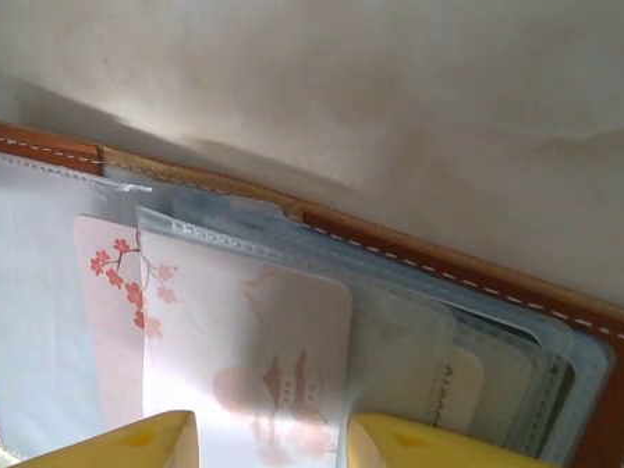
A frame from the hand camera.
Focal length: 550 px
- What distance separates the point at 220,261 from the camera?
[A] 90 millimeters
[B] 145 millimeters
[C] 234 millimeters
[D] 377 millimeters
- [A] 90 millimeters
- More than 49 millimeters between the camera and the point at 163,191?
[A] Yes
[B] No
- [A] Yes
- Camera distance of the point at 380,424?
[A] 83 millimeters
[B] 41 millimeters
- [A] 83 millimeters
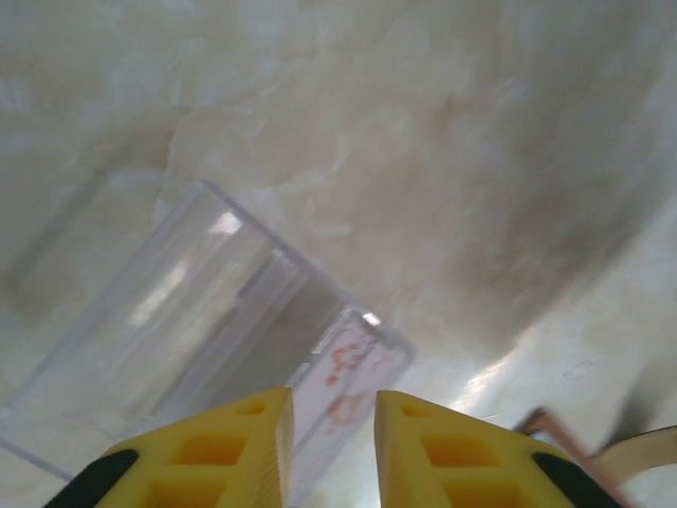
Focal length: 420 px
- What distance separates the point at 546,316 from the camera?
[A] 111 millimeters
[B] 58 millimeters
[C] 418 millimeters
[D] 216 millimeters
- [D] 216 millimeters
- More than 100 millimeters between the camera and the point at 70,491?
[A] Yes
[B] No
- [B] No
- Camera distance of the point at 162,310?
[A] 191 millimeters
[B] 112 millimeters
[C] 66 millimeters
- [A] 191 millimeters
